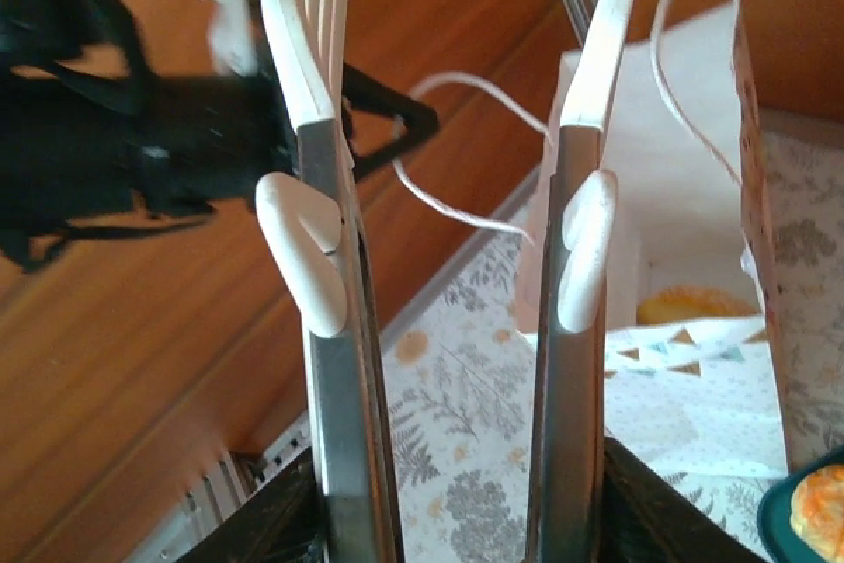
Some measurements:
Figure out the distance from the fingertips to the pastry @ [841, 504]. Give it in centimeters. 37.1cm.
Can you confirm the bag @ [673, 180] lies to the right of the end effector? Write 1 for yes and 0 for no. 1
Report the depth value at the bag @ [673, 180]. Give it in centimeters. 42.0cm.
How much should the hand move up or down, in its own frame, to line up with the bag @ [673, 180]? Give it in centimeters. 4.7cm down.
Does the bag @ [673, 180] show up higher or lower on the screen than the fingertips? Higher.
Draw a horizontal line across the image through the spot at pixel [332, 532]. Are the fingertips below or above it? Above.
